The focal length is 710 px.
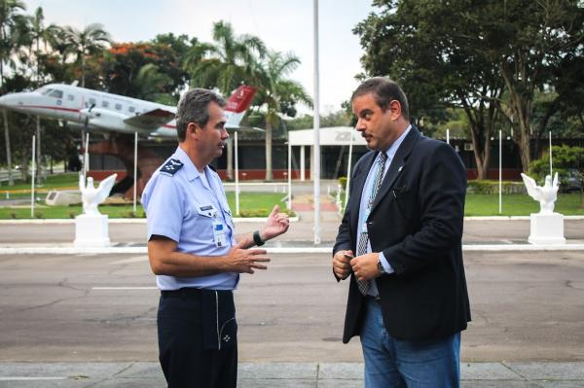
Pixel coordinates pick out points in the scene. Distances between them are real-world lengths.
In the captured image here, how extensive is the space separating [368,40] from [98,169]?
3008 cm

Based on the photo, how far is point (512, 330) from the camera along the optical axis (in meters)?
8.33

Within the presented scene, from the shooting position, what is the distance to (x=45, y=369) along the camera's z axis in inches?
250

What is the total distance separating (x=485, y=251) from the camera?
16359mm

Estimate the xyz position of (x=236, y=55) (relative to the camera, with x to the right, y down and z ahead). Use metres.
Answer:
(-3.93, -9.71, 49.91)

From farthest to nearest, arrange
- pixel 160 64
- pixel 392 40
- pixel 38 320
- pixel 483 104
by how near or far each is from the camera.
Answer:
pixel 160 64 > pixel 483 104 > pixel 392 40 > pixel 38 320

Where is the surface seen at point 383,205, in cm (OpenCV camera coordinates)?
(45, 6, 348)

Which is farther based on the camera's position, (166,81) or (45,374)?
(166,81)

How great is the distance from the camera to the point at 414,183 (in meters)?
3.43

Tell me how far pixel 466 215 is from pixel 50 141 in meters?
45.5

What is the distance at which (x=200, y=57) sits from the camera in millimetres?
50969

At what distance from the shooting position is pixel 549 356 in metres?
7.03

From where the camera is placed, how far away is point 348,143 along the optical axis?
55250 millimetres

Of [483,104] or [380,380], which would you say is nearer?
[380,380]

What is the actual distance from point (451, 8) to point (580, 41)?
8143 millimetres

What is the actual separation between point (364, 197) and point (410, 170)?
369 millimetres

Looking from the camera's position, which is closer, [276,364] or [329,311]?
[276,364]

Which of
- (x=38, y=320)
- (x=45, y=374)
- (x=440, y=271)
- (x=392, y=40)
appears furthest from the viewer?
(x=392, y=40)

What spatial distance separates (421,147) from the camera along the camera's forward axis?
3504 mm

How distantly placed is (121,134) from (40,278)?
2466 centimetres

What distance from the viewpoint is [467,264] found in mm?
14297

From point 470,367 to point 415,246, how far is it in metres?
3.32

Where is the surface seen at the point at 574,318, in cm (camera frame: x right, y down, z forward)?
(355, 157, 892)
